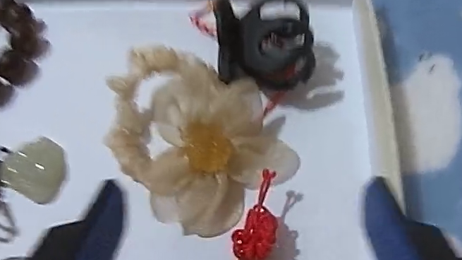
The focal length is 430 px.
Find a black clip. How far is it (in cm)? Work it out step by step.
Position in the image: (269, 43)
Edges: (218, 46), (313, 39)
Span in the image = √((313 − 218)² + (46 − 39)²) = 95 px
True span ≈ 4.4 cm
Depth = focal length × true span ÷ span in the image = 430 × 4.4 ÷ 95 = 19.9 cm
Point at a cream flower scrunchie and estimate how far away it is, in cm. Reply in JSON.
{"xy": [206, 148], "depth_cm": 17.7}
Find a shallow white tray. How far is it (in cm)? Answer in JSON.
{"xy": [381, 99], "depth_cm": 18.2}
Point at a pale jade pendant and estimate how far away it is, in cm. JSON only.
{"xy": [36, 165], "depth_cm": 18.9}
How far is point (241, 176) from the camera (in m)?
0.182
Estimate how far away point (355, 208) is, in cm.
18.1
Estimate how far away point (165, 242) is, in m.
0.175
